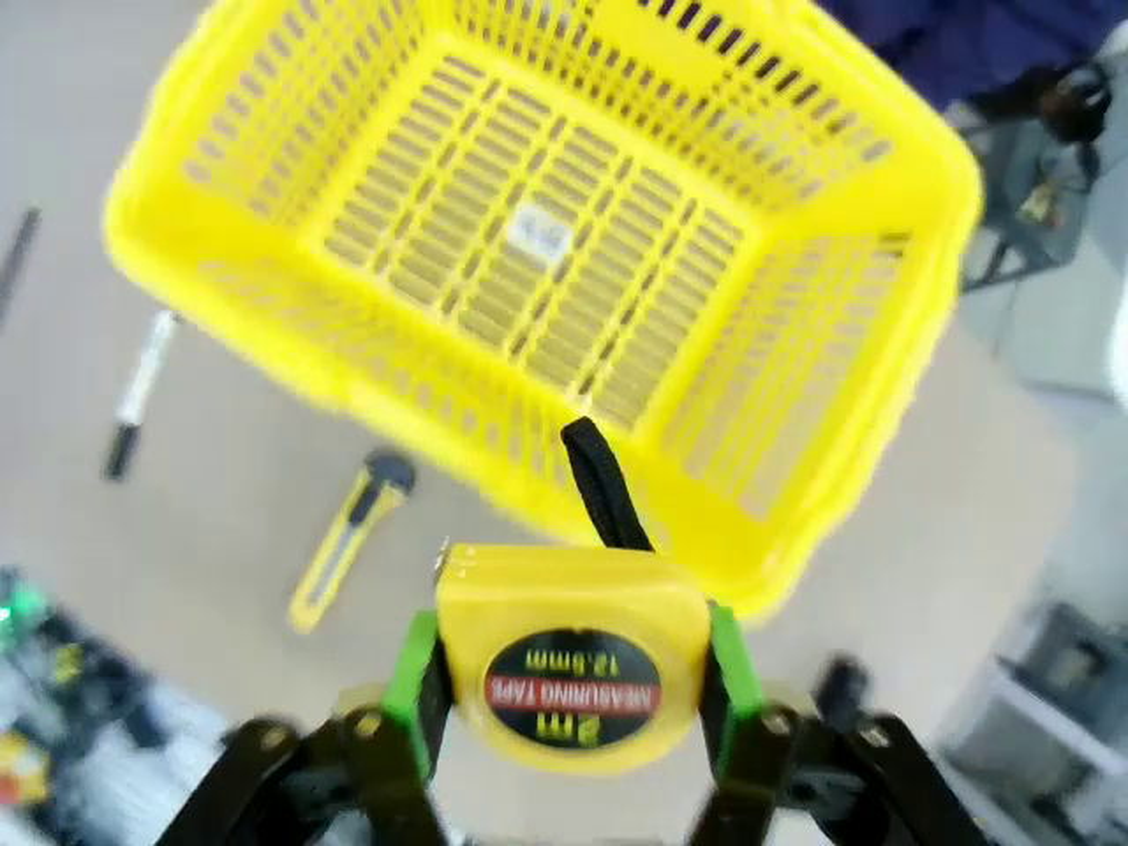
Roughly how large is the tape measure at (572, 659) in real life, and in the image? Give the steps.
Real size ≈ 5.2 cm
Opposite edges: (446, 657), (703, 663)
Size in pixels = √((703 - 446)² + (663 - 657)²) = 257 px
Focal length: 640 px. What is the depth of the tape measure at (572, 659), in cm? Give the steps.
Depth = focal length × real size / size in pixels = 640 × 5.2 / 257 = 12.9 cm
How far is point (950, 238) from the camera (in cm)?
26.1
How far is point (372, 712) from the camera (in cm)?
9.6
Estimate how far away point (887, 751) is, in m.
0.086
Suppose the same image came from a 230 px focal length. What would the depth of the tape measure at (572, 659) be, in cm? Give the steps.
Depth = focal length × real size / size in pixels = 230 × 5.2 / 257 = 4.7 cm
